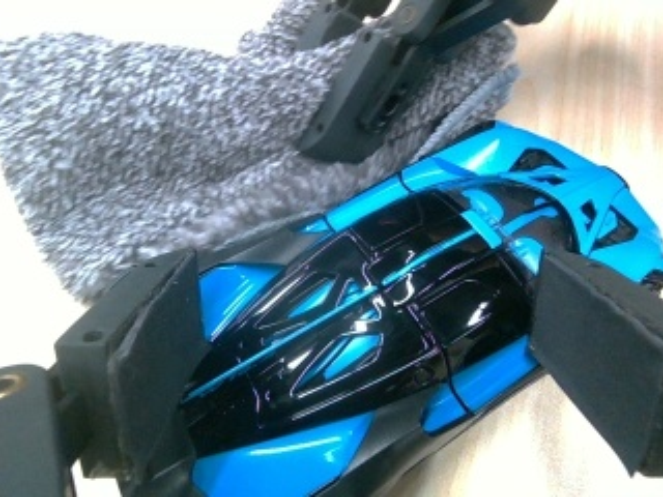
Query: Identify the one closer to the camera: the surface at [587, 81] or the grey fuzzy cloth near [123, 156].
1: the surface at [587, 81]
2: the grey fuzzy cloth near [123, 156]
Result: 2
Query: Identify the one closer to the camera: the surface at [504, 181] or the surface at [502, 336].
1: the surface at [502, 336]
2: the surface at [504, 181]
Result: 1
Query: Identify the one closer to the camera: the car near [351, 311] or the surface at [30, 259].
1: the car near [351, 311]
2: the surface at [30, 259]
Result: 1
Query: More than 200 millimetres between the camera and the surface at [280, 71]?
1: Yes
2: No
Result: 2
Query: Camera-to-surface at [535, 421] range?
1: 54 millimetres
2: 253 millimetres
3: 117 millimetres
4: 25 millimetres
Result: 3
